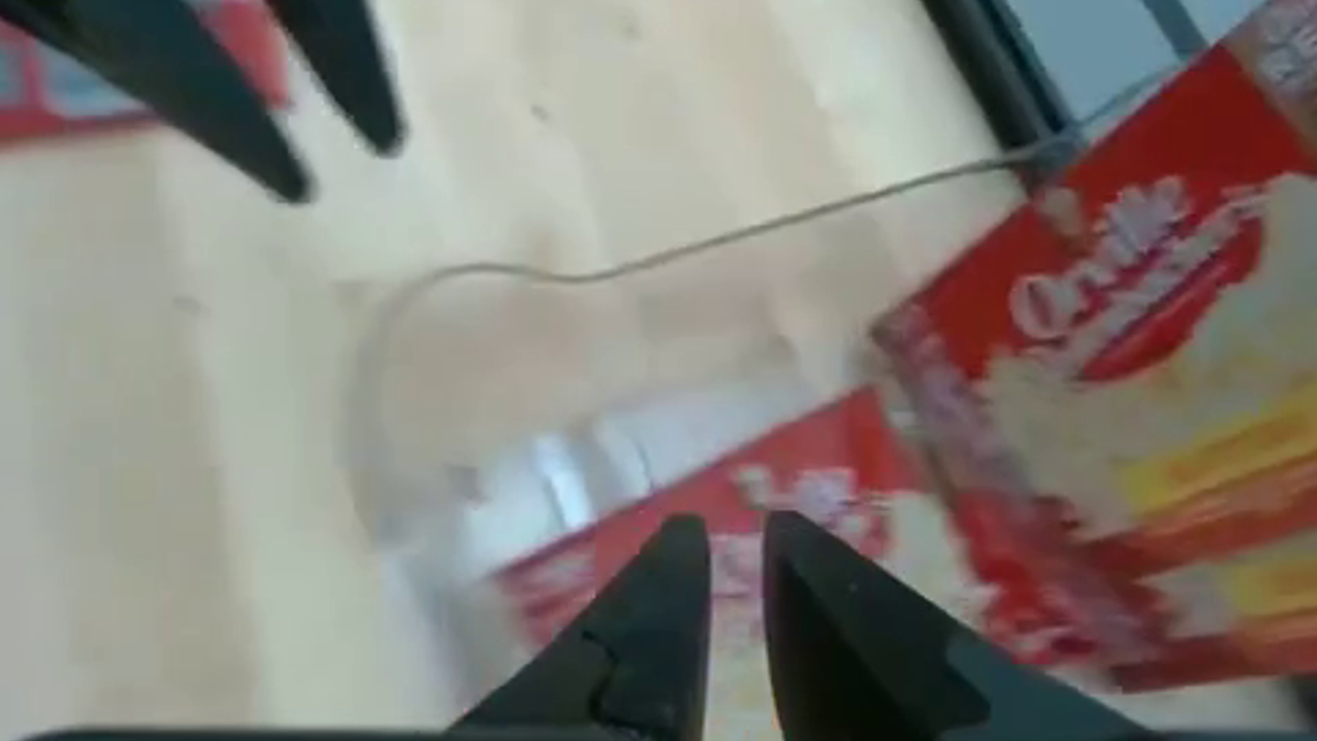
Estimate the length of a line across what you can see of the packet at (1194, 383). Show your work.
Real size ≈ 15.7 cm
Endpoints: (1194, 64), (1194, 681)
Size in pixels = 681 − 64 = 617 px
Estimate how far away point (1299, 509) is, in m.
0.20
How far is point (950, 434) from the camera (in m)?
0.27
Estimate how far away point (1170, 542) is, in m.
0.22
